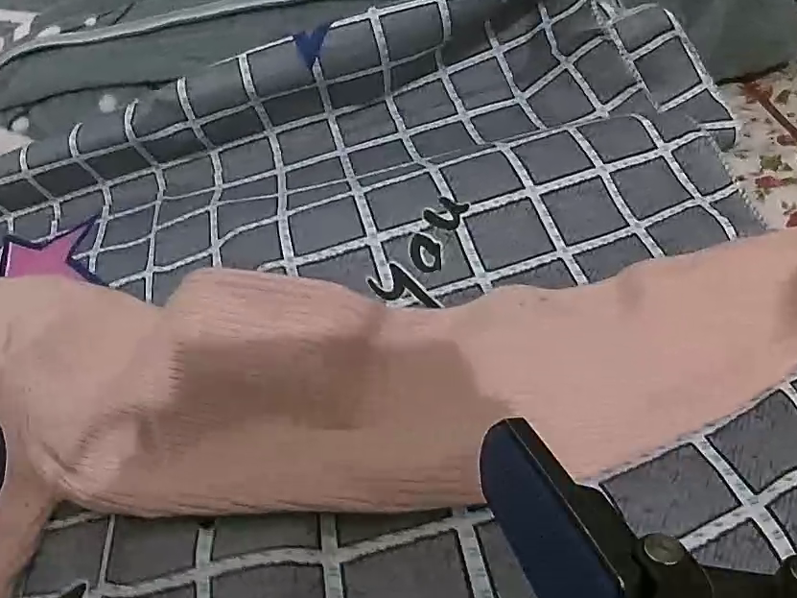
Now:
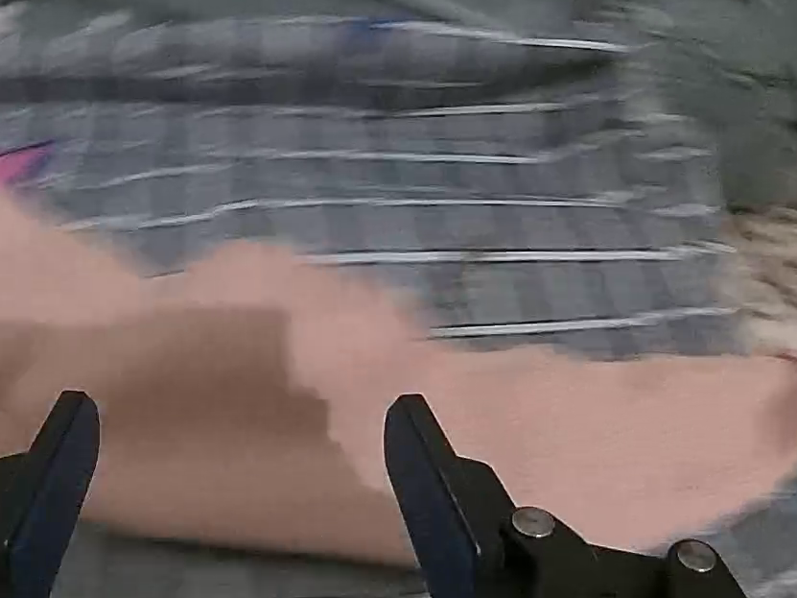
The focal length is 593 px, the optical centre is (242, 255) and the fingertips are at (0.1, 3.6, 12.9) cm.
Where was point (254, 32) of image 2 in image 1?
[230, 70]
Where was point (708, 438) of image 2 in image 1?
[732, 327]
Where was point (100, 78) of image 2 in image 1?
[115, 152]
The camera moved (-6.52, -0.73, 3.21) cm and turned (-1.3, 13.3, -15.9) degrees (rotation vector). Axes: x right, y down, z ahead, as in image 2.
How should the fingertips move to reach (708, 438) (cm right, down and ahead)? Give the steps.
Match in image 1: (732, 327)
Lens distortion: too large to triangulate
Depth ≈ 17.4 cm
Right of the camera ≈ 18.7 cm
Down from the camera ≈ 7.4 cm
From the fingertips = (right, down, depth) - fingertips = (18.7, 7.4, 17.4) - (0.1, 3.6, 12.9) = (18.6, 3.8, 4.5) cm
Between the fingers? no
